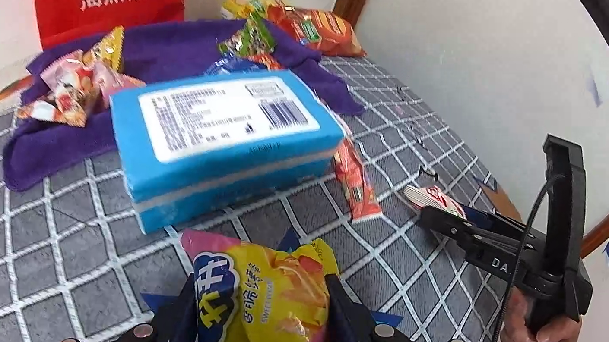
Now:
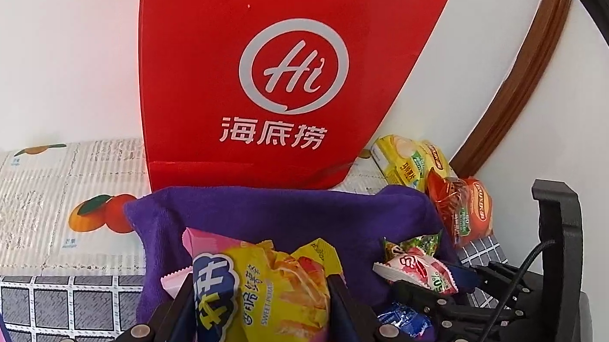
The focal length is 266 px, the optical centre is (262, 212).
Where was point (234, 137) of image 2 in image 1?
[89, 4]
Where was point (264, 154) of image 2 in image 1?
[112, 10]
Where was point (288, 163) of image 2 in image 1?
[131, 13]
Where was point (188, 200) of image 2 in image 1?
[64, 48]
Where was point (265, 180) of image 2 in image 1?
hidden
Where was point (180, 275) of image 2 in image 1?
[51, 66]
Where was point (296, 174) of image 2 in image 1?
[140, 20]
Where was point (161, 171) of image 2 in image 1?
[50, 44]
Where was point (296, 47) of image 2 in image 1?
out of view
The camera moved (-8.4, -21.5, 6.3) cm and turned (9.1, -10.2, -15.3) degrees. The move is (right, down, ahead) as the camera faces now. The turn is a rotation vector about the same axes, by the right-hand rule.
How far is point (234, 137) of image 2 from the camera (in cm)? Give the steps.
Match in image 1: (89, 4)
Lens distortion: too large to triangulate
Depth by eye ≈ 22.2 cm
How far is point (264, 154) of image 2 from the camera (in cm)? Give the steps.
Match in image 1: (112, 10)
Lens distortion: too large to triangulate
Depth by eye ≈ 24.4 cm
